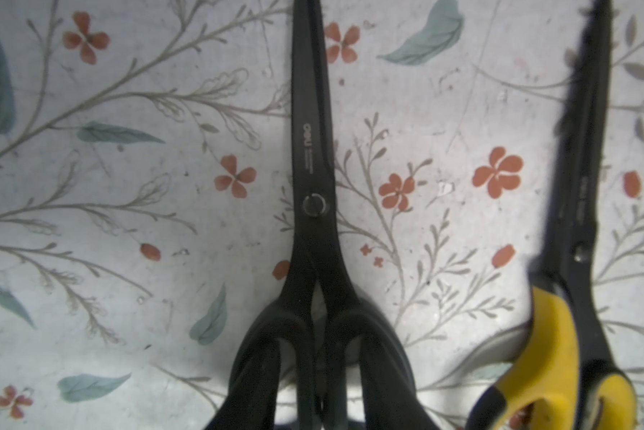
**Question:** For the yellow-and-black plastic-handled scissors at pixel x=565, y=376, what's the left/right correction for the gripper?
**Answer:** For the yellow-and-black plastic-handled scissors at pixel x=565, y=376: 0.087 meters right.

